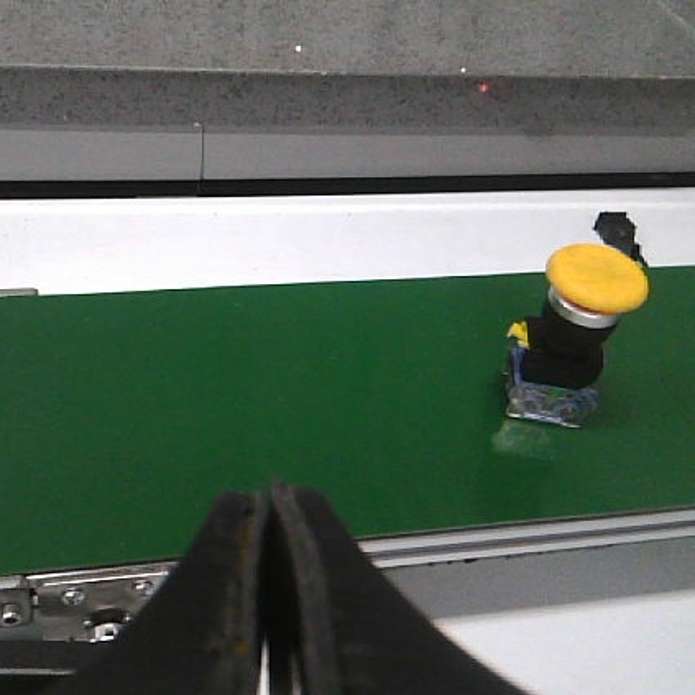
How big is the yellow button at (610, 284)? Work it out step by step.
True size: about 3.8 cm
Edges: (552, 255), (643, 301)
Apparent size = sqrt((643 - 552)^2 + (301 - 255)^2) = 102 px
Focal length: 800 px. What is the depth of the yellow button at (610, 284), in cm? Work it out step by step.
Depth = focal length * true size / apparent size = 800 * 3.8 / 102 = 29.8 cm
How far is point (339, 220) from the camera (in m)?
0.573
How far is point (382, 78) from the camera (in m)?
0.528
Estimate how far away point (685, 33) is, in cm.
61.4
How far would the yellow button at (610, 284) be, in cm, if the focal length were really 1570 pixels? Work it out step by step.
Depth = focal length * true size / apparent size = 1570 * 3.8 / 102 = 58.5 cm
